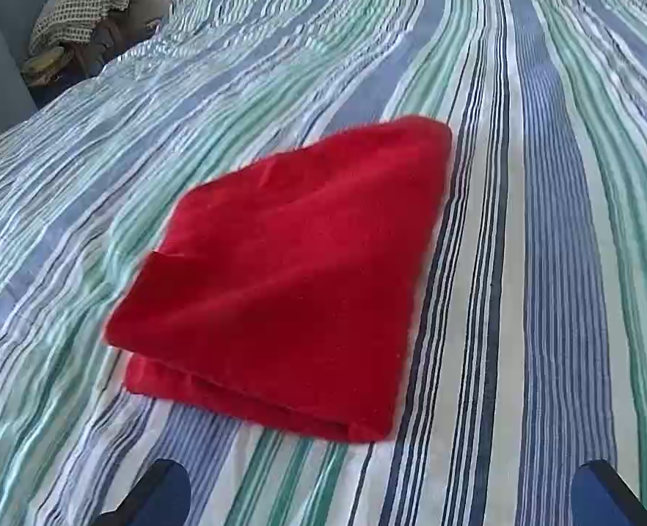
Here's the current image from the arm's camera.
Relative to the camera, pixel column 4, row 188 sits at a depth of 69.6 centimetres.
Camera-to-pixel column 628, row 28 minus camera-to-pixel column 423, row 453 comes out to 46.0 centimetres.
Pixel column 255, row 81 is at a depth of 69.7 centimetres.
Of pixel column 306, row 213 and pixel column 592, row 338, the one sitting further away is pixel column 306, row 213.
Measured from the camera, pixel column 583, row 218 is 29.0 centimetres away.
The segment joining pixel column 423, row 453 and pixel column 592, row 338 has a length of 11.9 centimetres.
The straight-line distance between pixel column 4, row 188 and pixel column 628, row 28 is 122.9 centimetres.
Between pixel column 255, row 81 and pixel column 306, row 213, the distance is 46.5 centimetres.
